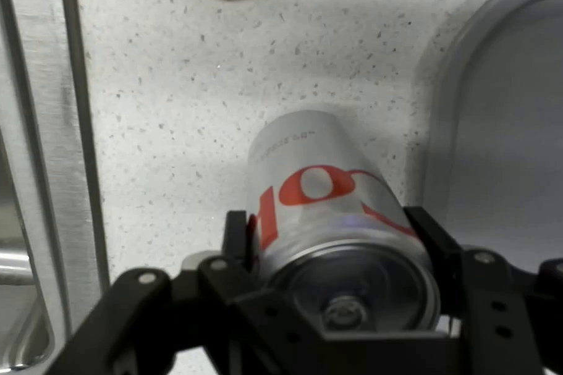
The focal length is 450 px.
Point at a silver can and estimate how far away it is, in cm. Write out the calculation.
Pixel: (327, 215)
Edges: (253, 229), (405, 216)
Apparent size = √((405 − 253)² + (229 − 216)²) = 153 px
Actual size ≈ 4.9 cm
Depth = focal length × actual size ÷ apparent size = 450 × 4.9 ÷ 153 = 14.4 cm
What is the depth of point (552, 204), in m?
0.286
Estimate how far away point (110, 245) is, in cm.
29.6
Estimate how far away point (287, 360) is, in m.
0.079
